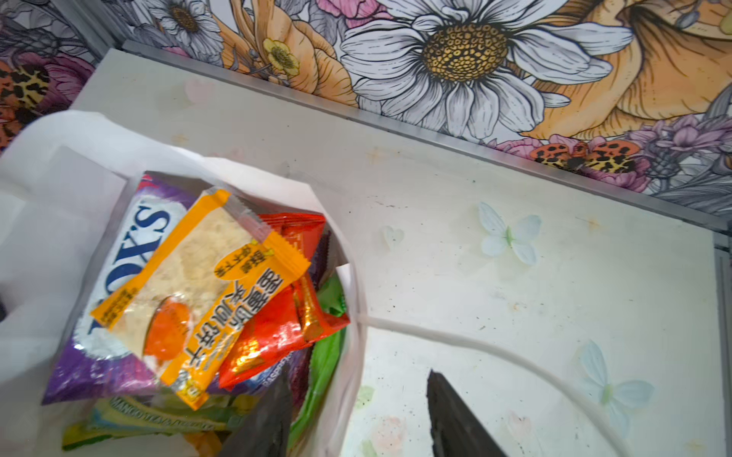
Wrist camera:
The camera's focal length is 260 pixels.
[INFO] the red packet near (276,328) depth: 145 mm
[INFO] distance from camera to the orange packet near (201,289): 139 mm
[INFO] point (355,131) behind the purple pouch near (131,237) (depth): 292 mm
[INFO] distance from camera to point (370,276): 387 mm
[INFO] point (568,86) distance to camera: 336 mm
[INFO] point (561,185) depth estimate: 439 mm
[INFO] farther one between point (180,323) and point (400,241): point (400,241)
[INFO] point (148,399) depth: 166 mm
